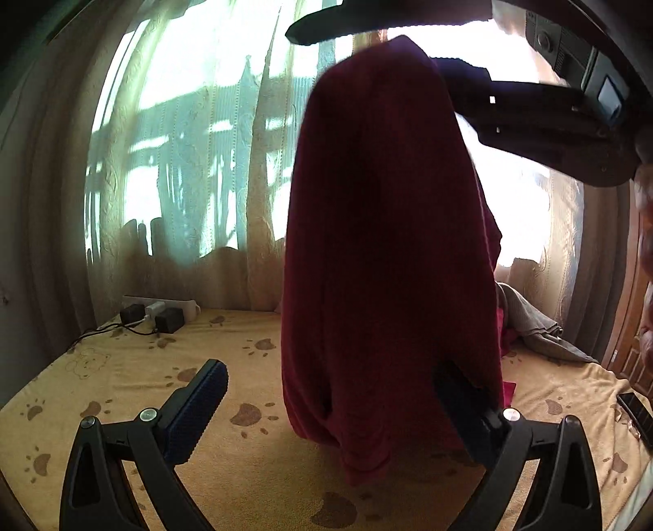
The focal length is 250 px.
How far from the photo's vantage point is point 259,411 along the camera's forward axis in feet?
0.95

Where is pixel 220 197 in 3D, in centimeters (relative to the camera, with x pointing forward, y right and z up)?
(53.3, -26.5, 20.8)

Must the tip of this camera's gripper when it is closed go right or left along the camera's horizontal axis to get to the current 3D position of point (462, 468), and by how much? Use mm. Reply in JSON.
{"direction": "right", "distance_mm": 140}

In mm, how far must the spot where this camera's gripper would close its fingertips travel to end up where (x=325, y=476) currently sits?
172

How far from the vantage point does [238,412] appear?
28.1 centimetres

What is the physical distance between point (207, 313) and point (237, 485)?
1.514 feet

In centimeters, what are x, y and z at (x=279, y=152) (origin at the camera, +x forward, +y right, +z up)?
(47.2, -10.9, 28.2)

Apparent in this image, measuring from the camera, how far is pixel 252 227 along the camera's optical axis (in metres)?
0.51

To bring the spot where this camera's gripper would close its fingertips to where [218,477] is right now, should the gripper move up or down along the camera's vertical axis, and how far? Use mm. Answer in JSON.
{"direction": "down", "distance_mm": 157}

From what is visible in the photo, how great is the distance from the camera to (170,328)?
447mm

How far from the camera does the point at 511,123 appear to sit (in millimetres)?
67

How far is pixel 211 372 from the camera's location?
0.318 feet

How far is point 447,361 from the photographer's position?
102 mm

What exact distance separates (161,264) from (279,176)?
382 mm

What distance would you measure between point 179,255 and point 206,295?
124 millimetres

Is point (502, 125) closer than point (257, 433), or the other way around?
point (502, 125)

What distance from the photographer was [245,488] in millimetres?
170

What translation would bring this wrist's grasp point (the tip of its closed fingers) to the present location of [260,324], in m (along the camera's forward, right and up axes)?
(0.398, -0.155, -0.051)

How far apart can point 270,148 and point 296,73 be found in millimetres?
217

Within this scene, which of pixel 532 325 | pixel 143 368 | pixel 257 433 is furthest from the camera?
pixel 532 325

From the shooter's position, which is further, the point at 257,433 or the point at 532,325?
the point at 532,325

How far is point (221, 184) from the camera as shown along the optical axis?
52.2cm

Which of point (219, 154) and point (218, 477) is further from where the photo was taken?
point (219, 154)

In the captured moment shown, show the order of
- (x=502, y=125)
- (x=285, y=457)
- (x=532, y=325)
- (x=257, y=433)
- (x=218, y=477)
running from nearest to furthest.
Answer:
(x=502, y=125) < (x=218, y=477) < (x=285, y=457) < (x=257, y=433) < (x=532, y=325)

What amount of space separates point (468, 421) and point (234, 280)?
59.1 cm

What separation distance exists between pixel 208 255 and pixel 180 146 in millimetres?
278

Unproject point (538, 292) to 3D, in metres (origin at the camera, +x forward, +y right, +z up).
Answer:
(0.615, 0.682, -0.025)
